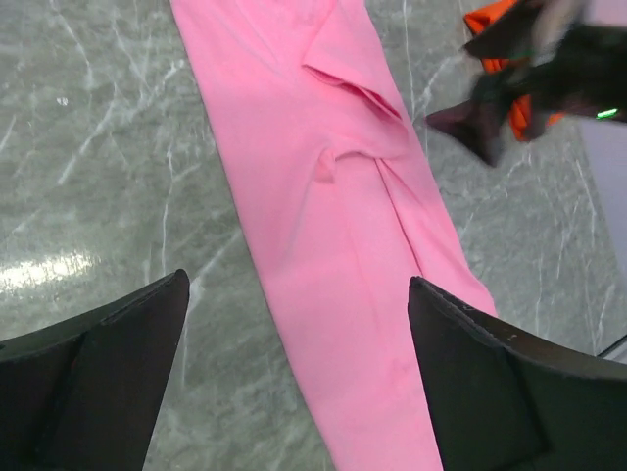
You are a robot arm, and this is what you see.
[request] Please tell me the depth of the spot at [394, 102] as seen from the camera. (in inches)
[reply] Around 18.0 in.
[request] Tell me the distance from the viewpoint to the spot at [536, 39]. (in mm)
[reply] Estimated at 241 mm.
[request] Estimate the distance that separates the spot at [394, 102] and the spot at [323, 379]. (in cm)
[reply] ~32.3 cm
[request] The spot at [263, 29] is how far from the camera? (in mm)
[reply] Roughly 384 mm.
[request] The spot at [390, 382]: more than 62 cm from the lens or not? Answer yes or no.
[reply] No
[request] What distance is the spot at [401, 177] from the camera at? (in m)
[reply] Approximately 0.451 m.
